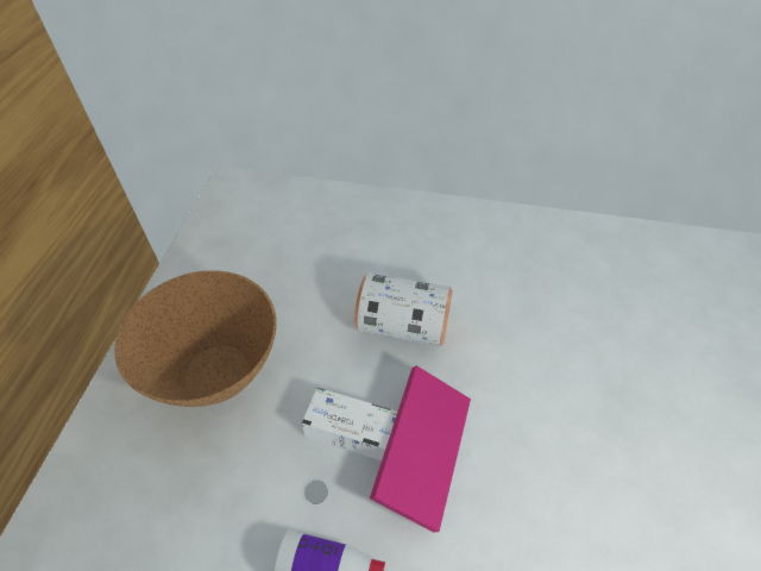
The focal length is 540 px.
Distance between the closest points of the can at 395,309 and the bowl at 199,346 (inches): 3.8
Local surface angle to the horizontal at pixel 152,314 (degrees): 67
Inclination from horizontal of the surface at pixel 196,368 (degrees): 0
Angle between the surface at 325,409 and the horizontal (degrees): 0
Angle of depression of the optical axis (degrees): 51
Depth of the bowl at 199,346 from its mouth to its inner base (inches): 3.5
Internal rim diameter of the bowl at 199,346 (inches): 6.5
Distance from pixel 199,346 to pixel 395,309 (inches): 9.8
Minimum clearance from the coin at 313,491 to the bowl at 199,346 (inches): 4.8
